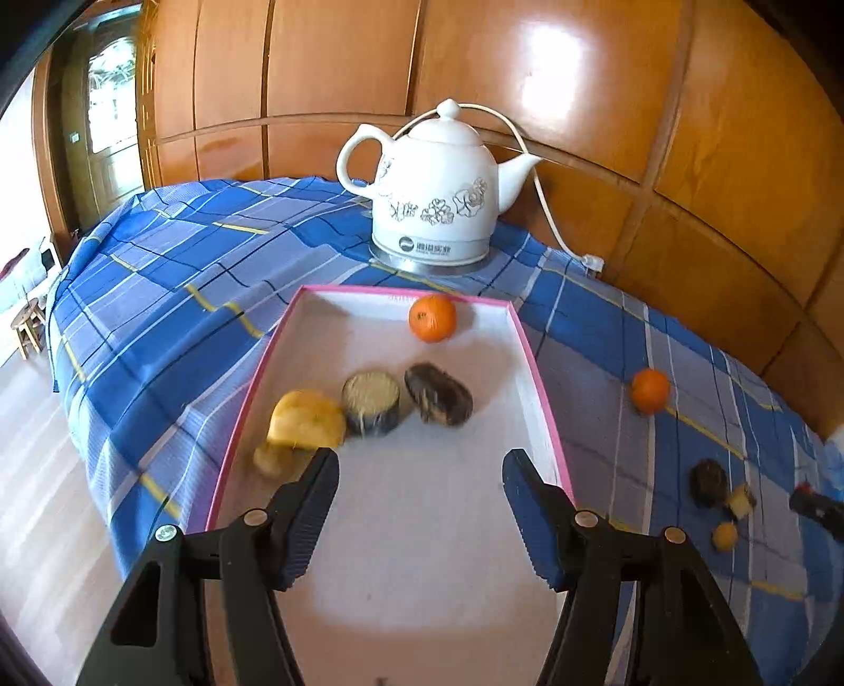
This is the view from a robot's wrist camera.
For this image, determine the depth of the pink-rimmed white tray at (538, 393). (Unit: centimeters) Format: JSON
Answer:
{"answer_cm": 20.5}
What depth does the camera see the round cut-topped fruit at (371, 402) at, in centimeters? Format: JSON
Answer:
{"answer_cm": 18.6}
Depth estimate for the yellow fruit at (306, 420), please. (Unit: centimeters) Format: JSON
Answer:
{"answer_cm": 17.3}
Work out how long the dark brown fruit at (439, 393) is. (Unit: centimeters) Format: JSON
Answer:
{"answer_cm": 4.8}
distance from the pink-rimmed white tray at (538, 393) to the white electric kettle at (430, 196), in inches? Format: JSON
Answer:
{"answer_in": 8.5}
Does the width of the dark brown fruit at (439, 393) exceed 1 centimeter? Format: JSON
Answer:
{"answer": true}
